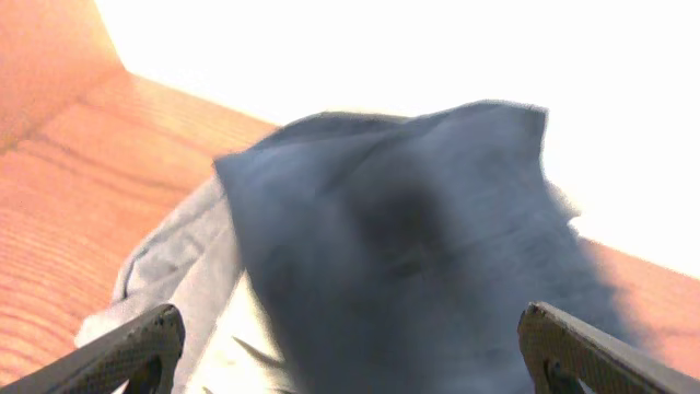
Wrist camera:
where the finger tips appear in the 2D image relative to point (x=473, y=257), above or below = Below
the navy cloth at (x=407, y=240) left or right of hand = Right
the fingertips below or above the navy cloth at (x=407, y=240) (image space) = Below
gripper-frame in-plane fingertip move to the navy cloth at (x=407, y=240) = Right: 0.040 m, then down: 0.066 m
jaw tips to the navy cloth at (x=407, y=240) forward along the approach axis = 0.144 m
